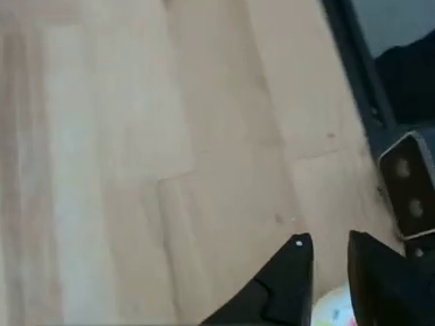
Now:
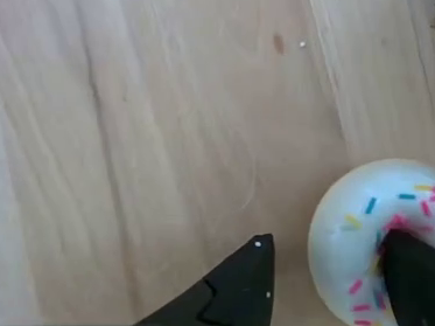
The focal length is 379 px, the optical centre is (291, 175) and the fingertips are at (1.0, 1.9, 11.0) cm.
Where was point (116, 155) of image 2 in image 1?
[179, 285]
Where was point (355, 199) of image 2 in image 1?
[325, 312]
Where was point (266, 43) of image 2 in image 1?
[271, 220]
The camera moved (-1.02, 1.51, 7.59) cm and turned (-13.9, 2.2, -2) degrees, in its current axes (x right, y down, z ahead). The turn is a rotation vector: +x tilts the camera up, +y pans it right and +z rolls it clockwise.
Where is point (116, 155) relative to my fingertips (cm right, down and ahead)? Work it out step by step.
In image 1: (179, 285)
Lens distortion: small
Corrected for the turn = (179, 285) rotated by (13.9, -2.2, 2) degrees = (165, 187)
Shift in x = 165 − 116 = 49 px
Pixels from centre = 165 − 291 = -126 px
Depth = (focal length × move right − pixels from centre × move ahead) ÷ shift = (379 × (-1.02) − (-126) × 7.59) ÷ 49 = (-386.58 − (-956.34)) ÷ 49 = 569.76 ÷ 49 = 11.6 cm
Right of the camera = (x − centre x) × depth ÷ focal length = (116 − 291) × 11.6 ÷ 379 = -5.4 cm
Down from the camera = (y − centre y) × depth ÷ focal length = (155 − 175) × 11.6 ÷ 379 = -0.6 cm
Offset = (right, down, depth) − fingertips = (-5.4, -0.6, 11.6) − (1.0, 1.9, 11.0) = (-6.4, -2.5, 0.6) cm
Would the fingertips close on that exact spot? no
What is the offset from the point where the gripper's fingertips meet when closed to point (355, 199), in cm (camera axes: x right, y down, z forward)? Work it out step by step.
In image 1: (325, 312)
Lens distortion: small
Corrected for the turn = (325, 312) rotated by (13.9, -2.2, 2) degrees = (306, 215)
Shift in x = 306 − 355 = -49 px
Pixels from centre = 306 − 291 = 15 px
Depth = (focal length × move right − pixels from centre × move ahead) ÷ shift = (379 × (-1.02) − 15 × 7.59) ÷ (-49) = (-386.58 − 113.85) ÷ (-49) = -500.43 ÷ (-49) = 10.2 cm
Right of the camera = (x − centre x) × depth ÷ focal length = (355 − 291) × 10.2 ÷ 379 = 1.7 cm
Down from the camera = (y − centre y) × depth ÷ focal length = (199 − 175) × 10.2 ÷ 379 = 0.6 cm
Offset = (right, down, depth) − fingertips = (1.7, 0.6, 10.2) − (1.0, 1.9, 11.0) = (0.7, -1.3, -0.8) cm
Would the fingertips close on that exact spot? maybe
